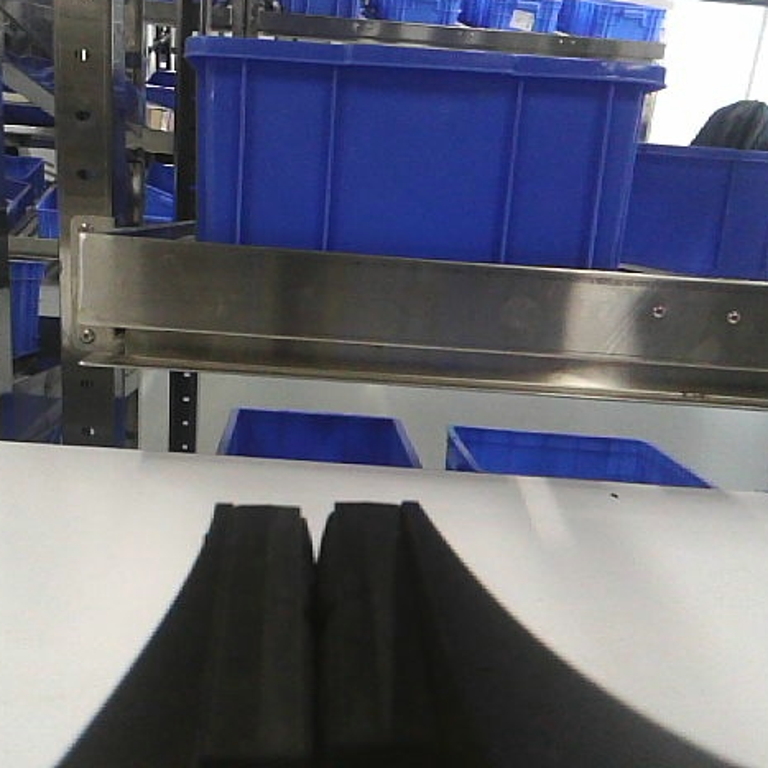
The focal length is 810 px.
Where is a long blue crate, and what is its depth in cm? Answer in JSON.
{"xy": [418, 152], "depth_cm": 61.5}
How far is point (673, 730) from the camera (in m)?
0.413
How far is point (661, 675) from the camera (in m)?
0.454
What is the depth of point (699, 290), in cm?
62.8
